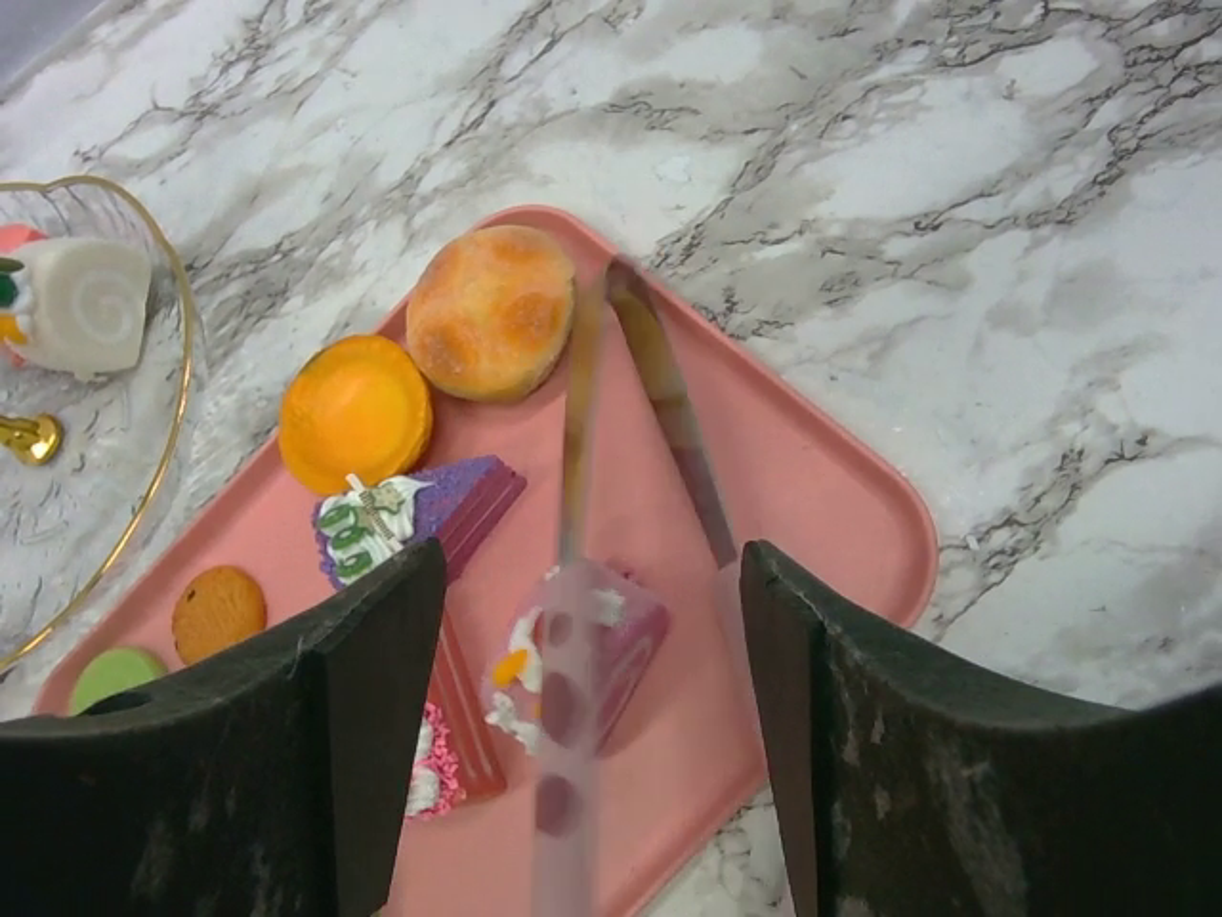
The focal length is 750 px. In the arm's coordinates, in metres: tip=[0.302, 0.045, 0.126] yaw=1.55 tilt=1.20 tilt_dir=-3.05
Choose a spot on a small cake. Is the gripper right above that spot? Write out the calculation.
Small cake: at (489, 310)
Spot straight below the gripper: (697, 620)
Error right in the picture ≈ -0.059 m
Error up in the picture ≈ 0.104 m
Picture right, in the arm's axes = (cos(yaw), sin(yaw)) = (cos(1.55), sin(1.55)) = (0.021, 1.000)
Picture up, in the arm's axes = (-sin(yaw), cos(yaw)) = (-1.000, 0.021)
Move = error right · picture right + error up · picture up = -0.059 · (0.021, 1.000) + 0.104 · (-1.000, 0.021) = (-0.105, -0.057) m
Goal = tip + move = (0.302, 0.045) + (-0.105, -0.057) = (0.197, -0.012) m
Length of the move = √((-0.105)² + (-0.057)²) = 0.119 m
Lined up (within 0.02 m)? 0.119 ≥ 0.02, so no
